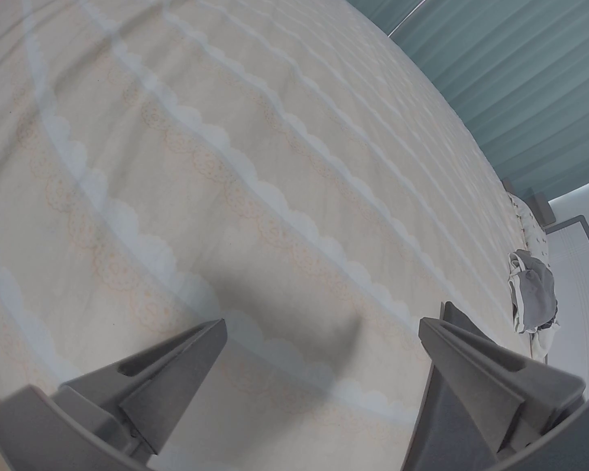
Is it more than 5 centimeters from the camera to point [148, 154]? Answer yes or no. Yes
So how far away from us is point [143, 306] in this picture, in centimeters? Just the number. 8.7
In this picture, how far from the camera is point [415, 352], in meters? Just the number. 0.157
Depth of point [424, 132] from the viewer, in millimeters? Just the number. 344
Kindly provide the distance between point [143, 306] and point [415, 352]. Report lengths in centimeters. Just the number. 20.5
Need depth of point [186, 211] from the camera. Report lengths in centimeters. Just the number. 11.1
